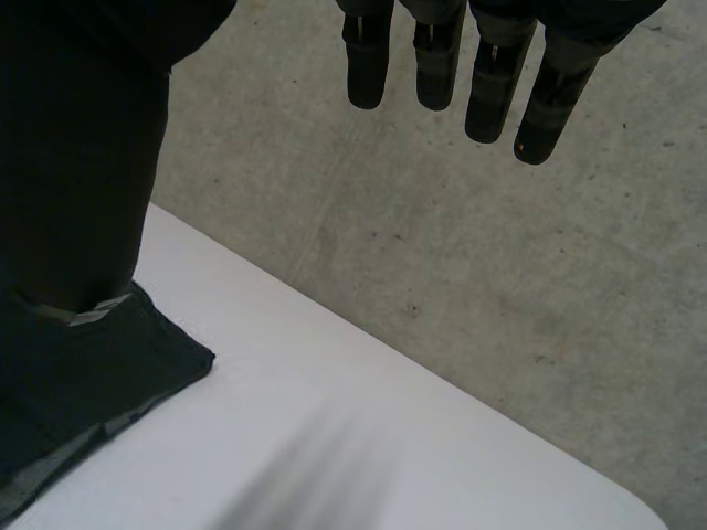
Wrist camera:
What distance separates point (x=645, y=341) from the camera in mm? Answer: 604
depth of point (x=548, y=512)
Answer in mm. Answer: 487
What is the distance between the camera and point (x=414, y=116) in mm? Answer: 668
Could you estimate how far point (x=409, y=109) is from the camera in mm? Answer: 669
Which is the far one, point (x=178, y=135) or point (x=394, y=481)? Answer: point (x=178, y=135)
